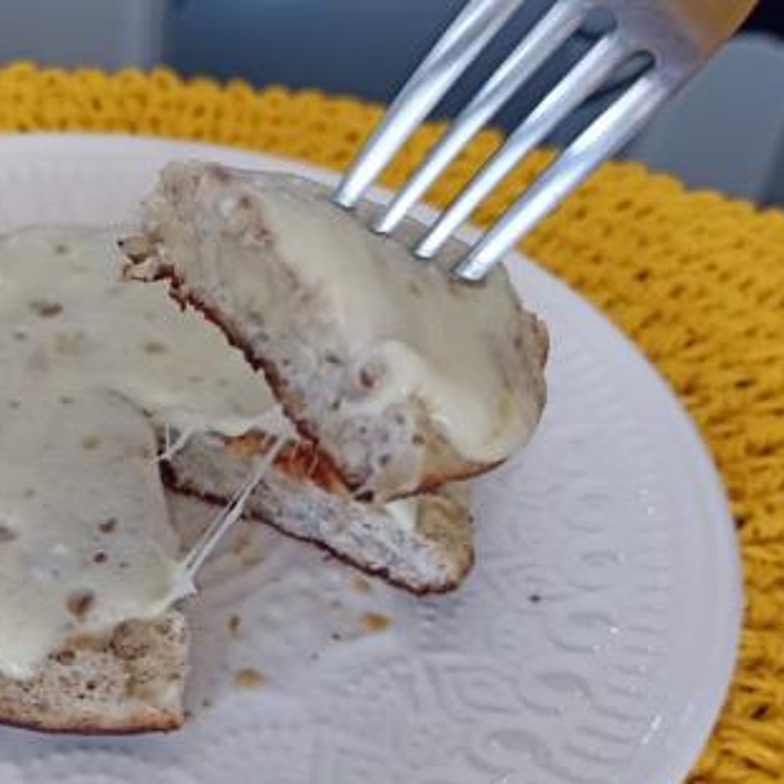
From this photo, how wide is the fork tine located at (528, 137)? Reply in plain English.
Somewhere near 0.4cm.

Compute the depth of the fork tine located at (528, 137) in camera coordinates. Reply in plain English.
About 31.4cm from the camera.

